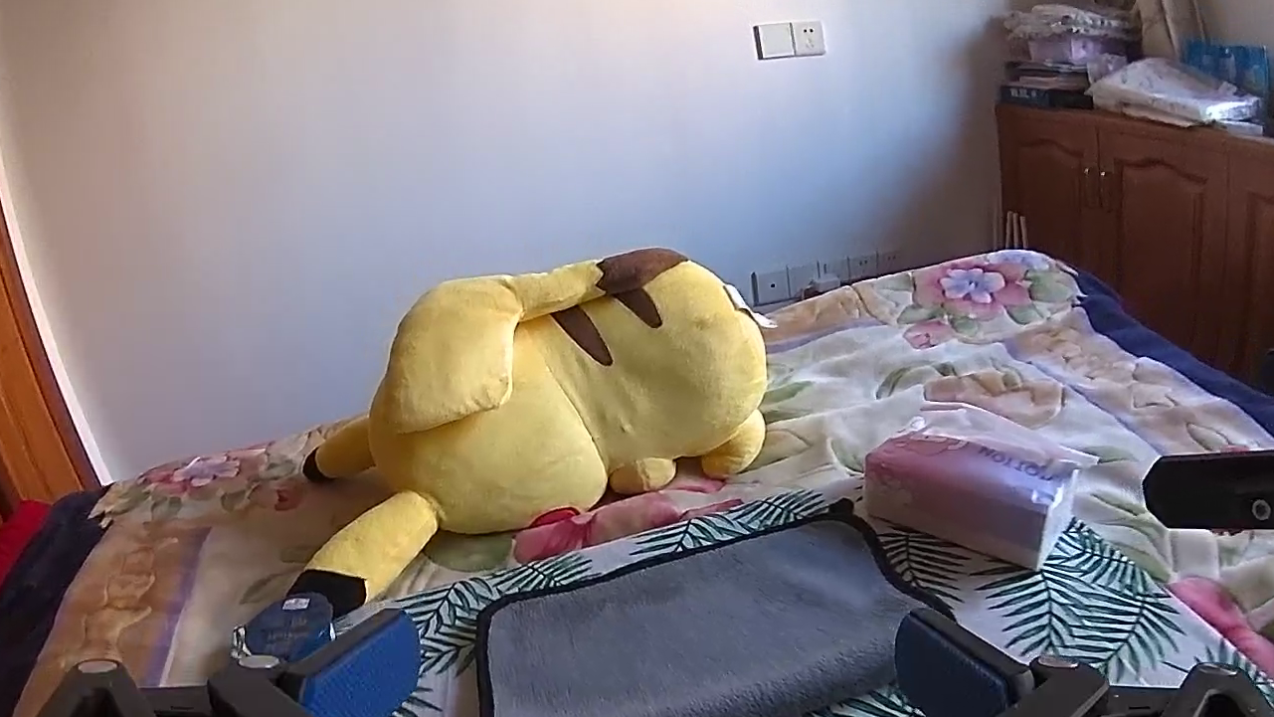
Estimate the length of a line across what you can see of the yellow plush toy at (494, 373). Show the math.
Actual size ~ 22.7 cm
Opposite edges: (461, 279), (544, 513)
Apparent size = sqrt((544 - 461)**2 + (513 - 279)**2) = 248 px
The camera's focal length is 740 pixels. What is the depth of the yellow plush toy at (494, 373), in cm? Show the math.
Distance from the camera = focal length * actual size / apparent size = 740 * 22.7 / 248 = 67.7 cm
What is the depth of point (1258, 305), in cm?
106.0
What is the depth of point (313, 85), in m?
1.329
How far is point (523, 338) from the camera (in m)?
0.657
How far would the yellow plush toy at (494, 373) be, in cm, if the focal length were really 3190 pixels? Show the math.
Distance from the camera = focal length * actual size / apparent size = 3190 * 22.7 / 248 = 292.0 cm
